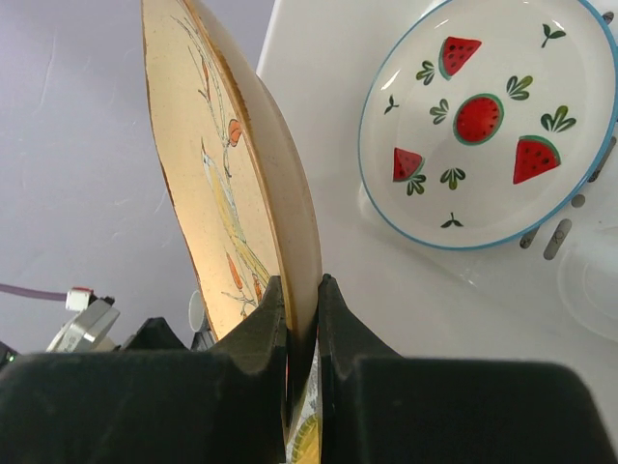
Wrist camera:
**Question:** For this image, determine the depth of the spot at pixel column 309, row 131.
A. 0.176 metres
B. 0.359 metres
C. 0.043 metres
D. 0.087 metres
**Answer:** B.

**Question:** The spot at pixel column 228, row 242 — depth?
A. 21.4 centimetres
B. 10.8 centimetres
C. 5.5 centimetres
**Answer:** A.

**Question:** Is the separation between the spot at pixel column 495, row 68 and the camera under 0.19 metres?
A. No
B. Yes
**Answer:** A.

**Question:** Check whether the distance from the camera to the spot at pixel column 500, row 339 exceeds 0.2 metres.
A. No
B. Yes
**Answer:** B.

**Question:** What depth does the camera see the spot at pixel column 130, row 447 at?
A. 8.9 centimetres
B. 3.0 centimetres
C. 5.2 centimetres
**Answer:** B.

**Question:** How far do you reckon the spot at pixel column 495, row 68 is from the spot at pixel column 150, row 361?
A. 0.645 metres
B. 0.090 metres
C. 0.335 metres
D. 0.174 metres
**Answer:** C.

